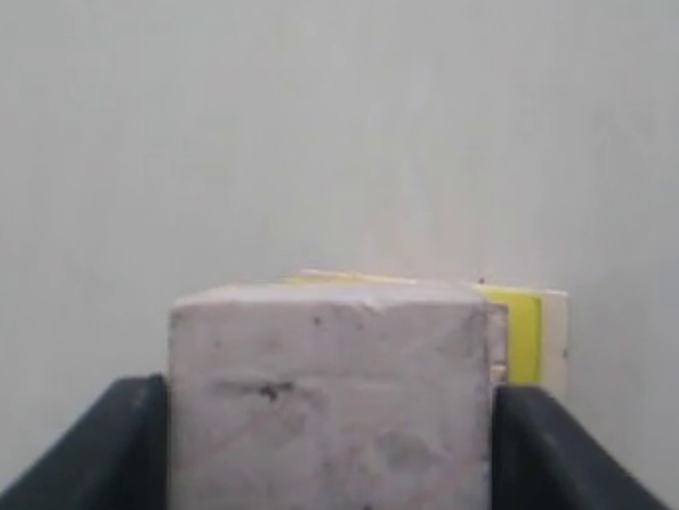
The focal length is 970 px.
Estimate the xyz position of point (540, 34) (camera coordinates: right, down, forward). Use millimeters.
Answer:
(75, -83, 360)

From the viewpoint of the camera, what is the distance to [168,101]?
383 mm

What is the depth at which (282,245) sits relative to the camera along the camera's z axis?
0.37m

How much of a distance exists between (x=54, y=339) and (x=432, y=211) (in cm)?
15.6

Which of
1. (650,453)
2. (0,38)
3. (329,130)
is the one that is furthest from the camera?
(0,38)

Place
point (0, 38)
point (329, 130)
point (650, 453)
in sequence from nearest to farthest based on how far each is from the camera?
point (650, 453) → point (329, 130) → point (0, 38)

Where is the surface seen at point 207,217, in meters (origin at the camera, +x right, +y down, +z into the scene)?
(-0.051, -0.015, 0.377)

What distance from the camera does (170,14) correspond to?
0.39 meters

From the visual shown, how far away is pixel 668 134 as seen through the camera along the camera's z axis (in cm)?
34.9

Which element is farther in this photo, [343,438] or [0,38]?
[0,38]

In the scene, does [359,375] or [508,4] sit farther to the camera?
[508,4]

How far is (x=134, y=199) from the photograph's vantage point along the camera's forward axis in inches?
15.05

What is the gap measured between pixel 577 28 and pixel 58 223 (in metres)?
0.21

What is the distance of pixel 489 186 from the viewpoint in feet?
1.18

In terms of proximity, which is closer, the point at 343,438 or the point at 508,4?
the point at 343,438

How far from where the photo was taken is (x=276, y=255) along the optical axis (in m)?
0.37

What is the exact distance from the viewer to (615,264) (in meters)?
0.35

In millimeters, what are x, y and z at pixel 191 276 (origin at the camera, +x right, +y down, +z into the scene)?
(-57, 8, 376)

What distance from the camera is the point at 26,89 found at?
0.39 m

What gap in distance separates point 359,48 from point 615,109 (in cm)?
9.8

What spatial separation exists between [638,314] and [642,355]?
0.047 ft
